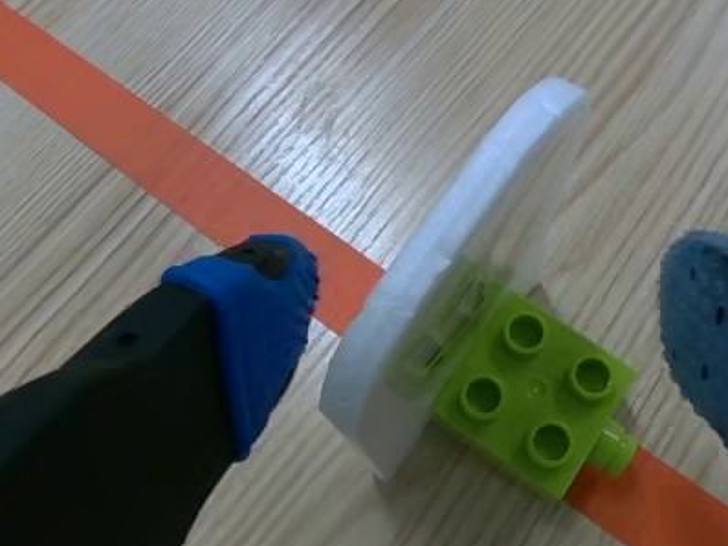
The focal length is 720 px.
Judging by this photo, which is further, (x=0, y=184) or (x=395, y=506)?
(x=0, y=184)

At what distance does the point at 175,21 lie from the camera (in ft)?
0.73

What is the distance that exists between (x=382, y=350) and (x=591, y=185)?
114 millimetres

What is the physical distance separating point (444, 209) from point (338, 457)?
98mm

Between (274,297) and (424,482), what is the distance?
0.07 m

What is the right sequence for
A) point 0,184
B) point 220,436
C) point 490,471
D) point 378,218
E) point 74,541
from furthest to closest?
1. point 0,184
2. point 378,218
3. point 490,471
4. point 220,436
5. point 74,541

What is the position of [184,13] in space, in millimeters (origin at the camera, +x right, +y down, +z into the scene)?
(-55, -80, 223)

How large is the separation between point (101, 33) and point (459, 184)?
173 mm

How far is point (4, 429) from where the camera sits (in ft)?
0.25

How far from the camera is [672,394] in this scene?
0.17 m

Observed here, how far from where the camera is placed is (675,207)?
0.591 feet

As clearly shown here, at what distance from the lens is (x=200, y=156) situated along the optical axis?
20.5 centimetres

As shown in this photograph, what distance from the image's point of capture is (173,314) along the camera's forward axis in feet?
0.33

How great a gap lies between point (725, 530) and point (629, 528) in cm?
2.1

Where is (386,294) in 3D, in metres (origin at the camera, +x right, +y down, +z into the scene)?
(0.003, 0.003, 0.092)

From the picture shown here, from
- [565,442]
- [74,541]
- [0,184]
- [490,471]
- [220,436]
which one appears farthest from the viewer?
[0,184]

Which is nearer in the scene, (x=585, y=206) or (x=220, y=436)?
(x=220, y=436)

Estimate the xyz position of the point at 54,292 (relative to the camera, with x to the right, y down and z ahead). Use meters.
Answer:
(-0.081, 0.005, 0.198)

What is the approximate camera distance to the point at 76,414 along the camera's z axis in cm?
7.9

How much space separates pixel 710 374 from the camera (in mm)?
117

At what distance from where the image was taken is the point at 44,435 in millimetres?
76

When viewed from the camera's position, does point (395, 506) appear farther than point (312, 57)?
No

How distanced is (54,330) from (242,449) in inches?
3.83
